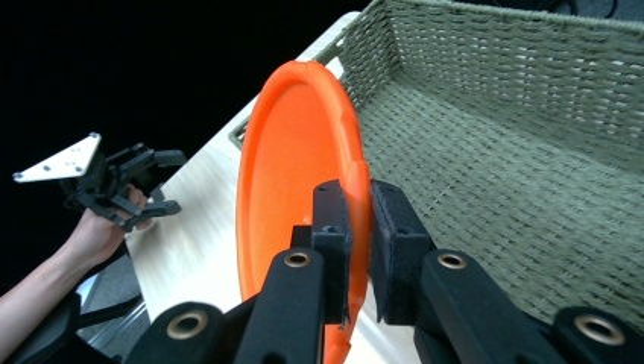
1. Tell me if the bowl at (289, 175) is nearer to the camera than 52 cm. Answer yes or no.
yes
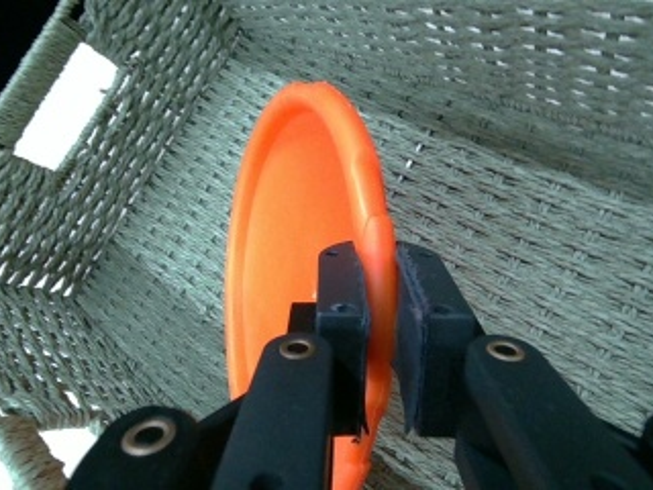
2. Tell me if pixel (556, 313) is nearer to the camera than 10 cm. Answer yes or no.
no
